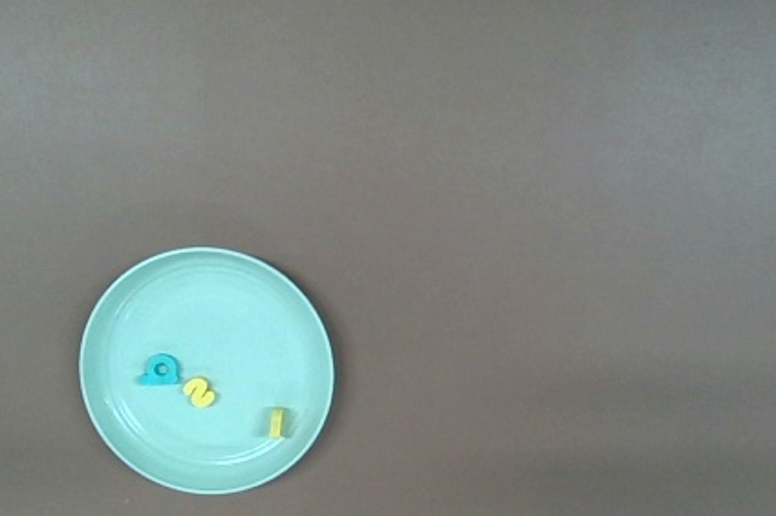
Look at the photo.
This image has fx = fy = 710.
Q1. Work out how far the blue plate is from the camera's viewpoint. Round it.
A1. ~56 centimeters

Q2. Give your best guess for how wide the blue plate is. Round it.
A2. ~20 centimeters

